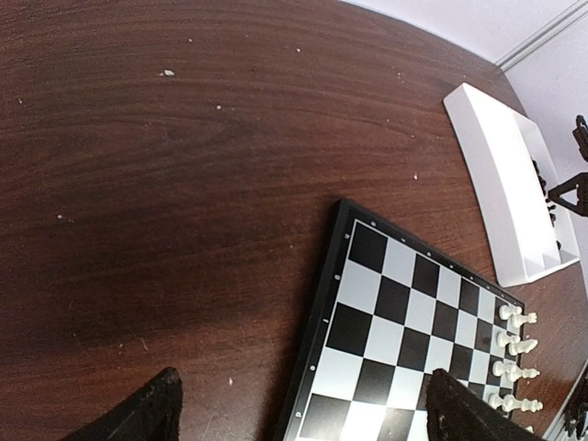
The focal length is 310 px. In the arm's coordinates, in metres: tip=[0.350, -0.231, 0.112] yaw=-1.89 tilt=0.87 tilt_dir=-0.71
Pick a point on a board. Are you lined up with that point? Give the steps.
Board: pixel (399, 312)
Going straight down, the gripper lands at: (238, 365)
Gap right in the image ≈ 0.117 m
Gap up in the image ≈ 0.035 m
Image right, in the arm's axes = (cos(yaw), sin(yaw)) = (cos(-1.89), sin(-1.89)) = (-0.314, -0.949)
Image up, in the arm's axes = (-sin(yaw), cos(yaw)) = (0.949, -0.314)
Move = gap right · image right + gap up · image up = 0.117 · (-0.314, -0.949) + 0.035 · (0.949, -0.314) = (-0.004, -0.122) m
Goal = tip + move = (0.350, -0.231) + (-0.004, -0.122) = (0.346, -0.353) m
Distance to move = √((-0.004)² + (-0.122)²) = 0.122 m
Lined up (within 0.02 m)? 0.122 ≥ 0.02, so no
